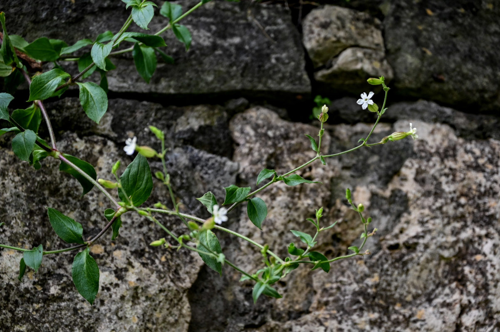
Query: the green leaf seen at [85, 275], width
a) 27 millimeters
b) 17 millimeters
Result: a)
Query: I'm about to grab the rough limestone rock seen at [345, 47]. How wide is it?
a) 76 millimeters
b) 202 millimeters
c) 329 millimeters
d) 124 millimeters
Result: d)
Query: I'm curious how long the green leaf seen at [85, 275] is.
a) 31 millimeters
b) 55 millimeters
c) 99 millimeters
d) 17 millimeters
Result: b)
